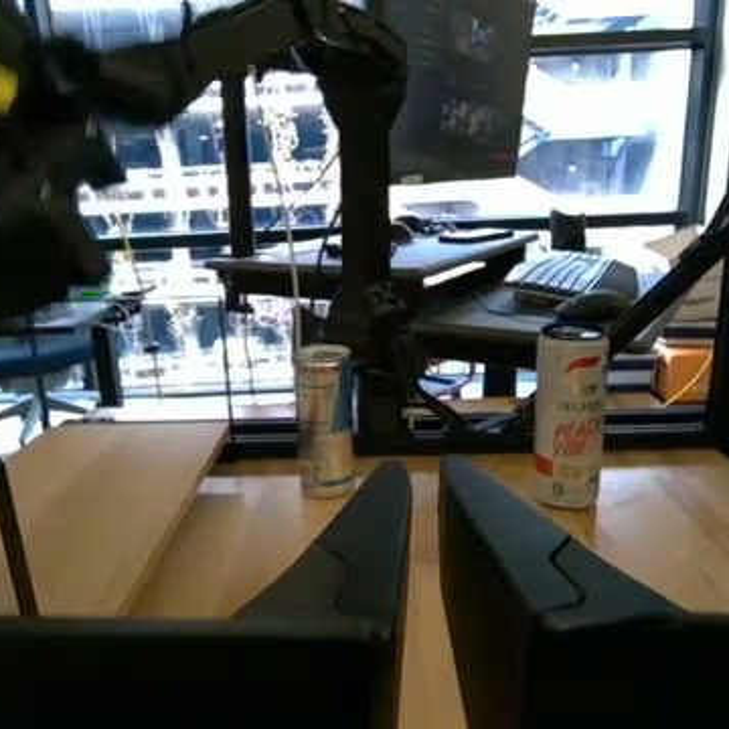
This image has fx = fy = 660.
true length of the canned beverage located at 327,458 (inches) = 5.4
the can located at 565,438 grip opening (inches) = 2.2
the can located at 565,438 distance from viewpoint (inches) = 21.6
the canned beverage located at 327,458 width across (inches) = 1.9
object length the can located at 565,438 (inches) = 6.1
